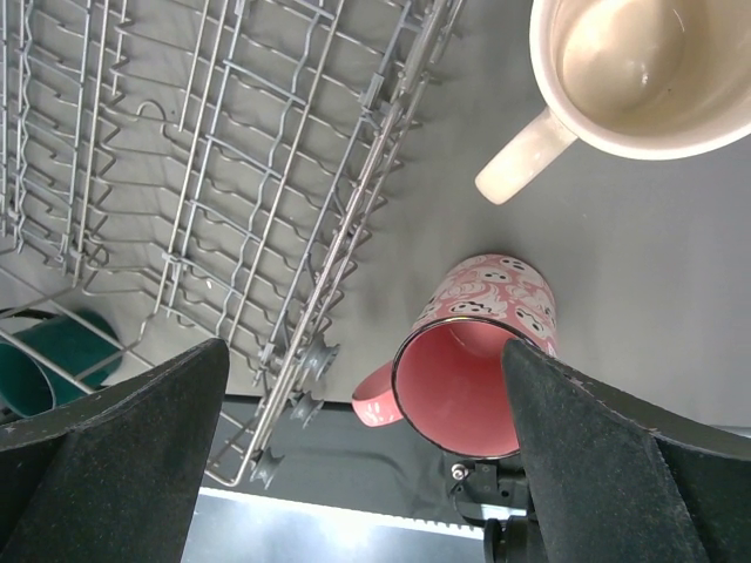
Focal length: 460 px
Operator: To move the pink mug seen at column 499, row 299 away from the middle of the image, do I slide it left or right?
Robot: right
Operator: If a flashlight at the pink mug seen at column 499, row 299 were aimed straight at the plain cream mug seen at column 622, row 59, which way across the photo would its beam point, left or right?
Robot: right
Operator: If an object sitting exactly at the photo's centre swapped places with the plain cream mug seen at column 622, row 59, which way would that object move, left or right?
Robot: right
